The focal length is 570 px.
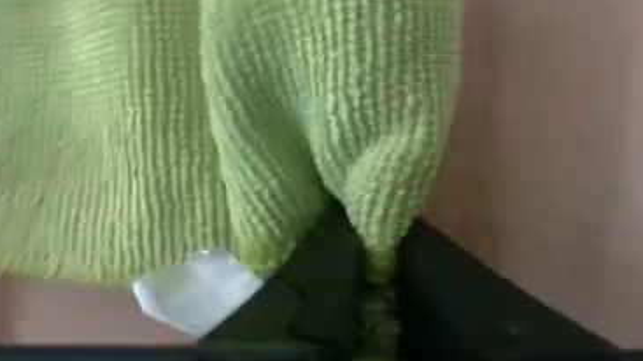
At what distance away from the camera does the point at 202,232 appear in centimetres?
10.5

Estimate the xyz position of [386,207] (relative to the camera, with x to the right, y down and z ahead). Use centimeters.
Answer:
(1.0, 0.4, 9.1)

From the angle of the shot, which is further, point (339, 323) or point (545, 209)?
point (545, 209)

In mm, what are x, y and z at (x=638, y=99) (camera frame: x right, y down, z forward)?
(57, -15, 100)

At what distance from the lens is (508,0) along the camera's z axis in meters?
0.101

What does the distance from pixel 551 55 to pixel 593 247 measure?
3.6 cm

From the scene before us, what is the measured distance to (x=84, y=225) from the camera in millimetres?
109

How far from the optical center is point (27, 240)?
11.0 centimetres

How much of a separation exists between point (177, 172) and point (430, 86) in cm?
4.8

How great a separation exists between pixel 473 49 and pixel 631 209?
4.0cm

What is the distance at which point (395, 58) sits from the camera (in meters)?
0.090

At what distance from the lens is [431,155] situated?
0.092 meters

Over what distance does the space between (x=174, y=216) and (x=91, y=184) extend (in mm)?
18

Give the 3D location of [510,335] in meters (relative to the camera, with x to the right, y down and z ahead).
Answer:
(0.020, 0.017, 0.062)

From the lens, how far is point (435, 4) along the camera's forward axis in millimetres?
90

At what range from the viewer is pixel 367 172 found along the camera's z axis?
0.304 ft

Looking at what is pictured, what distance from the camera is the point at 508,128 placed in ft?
0.335

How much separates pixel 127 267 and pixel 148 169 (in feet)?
0.060

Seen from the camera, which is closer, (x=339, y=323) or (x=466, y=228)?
(x=339, y=323)

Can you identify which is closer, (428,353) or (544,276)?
(428,353)
